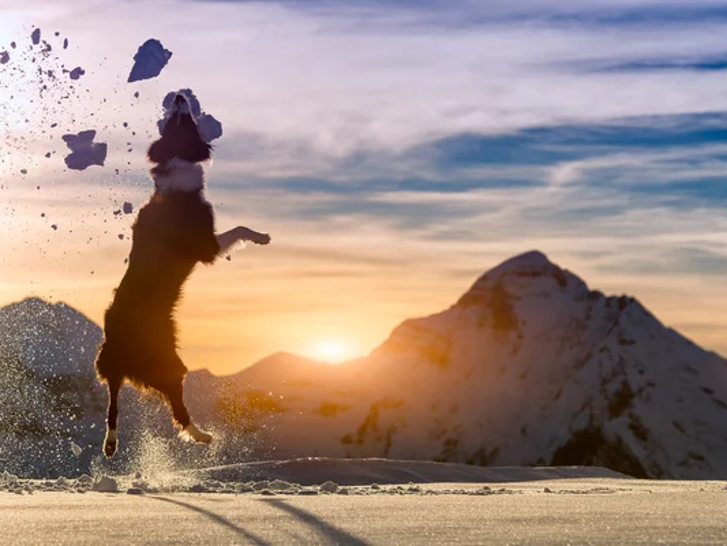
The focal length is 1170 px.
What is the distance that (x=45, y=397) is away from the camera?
26262mm

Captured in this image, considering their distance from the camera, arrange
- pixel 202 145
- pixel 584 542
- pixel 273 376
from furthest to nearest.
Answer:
pixel 273 376 → pixel 202 145 → pixel 584 542

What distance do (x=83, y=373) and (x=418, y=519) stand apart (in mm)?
10025

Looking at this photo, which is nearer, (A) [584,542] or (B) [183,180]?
(A) [584,542]

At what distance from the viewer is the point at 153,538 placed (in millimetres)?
6287

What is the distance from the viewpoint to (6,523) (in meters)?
6.88

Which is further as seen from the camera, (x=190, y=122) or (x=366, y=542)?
(x=190, y=122)

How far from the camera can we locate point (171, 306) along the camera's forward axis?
7.82 m

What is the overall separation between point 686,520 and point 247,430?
8.44 m

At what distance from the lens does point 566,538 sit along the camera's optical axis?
6.28 m

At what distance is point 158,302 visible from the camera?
7.77 metres

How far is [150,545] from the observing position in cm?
611

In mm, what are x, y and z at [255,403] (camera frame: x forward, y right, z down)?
(12588, -1156, 1398)

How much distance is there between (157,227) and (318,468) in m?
7.40

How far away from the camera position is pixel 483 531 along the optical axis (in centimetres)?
652

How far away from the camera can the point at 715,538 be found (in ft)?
20.9

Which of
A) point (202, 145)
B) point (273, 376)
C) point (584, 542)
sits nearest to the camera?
point (584, 542)

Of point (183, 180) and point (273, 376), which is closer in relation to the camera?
point (183, 180)

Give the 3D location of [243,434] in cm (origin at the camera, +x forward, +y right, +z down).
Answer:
(1355, -139, 187)

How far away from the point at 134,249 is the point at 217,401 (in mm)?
4581

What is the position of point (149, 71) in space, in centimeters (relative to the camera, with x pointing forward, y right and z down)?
(801, -146, -137)

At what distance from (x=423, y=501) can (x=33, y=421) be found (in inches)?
270

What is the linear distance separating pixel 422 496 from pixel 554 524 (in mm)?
2686
